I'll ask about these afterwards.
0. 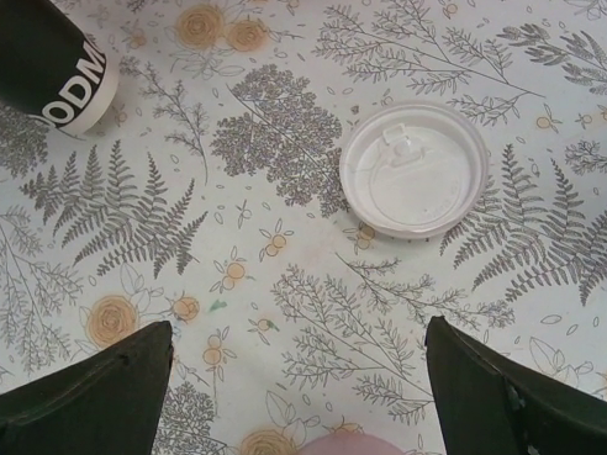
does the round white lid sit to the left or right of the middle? right
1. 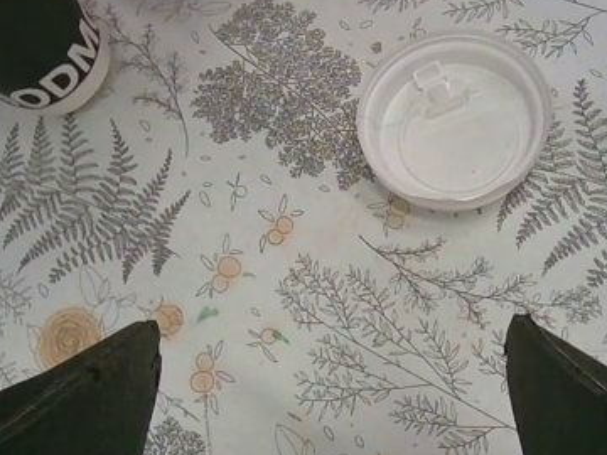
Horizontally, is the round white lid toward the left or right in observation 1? right
